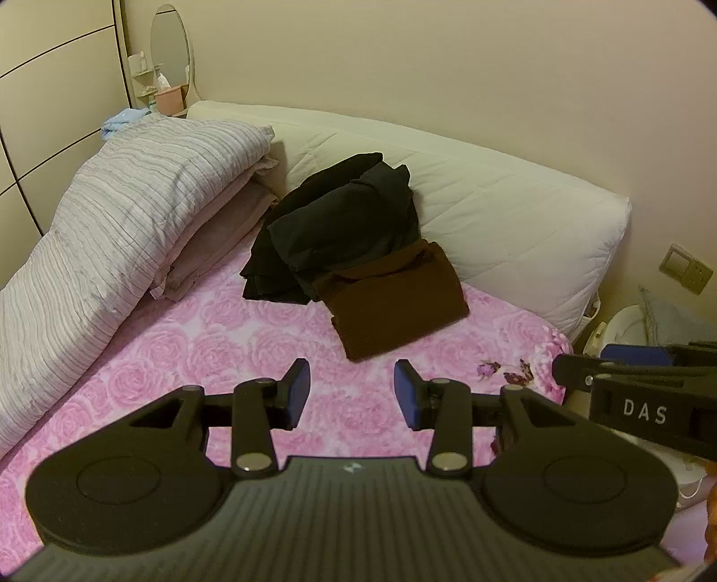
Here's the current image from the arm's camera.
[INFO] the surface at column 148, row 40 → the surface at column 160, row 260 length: 62 inches
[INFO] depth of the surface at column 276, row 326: 26 inches
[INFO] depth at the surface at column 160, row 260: 25 inches
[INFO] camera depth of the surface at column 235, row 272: 31 inches
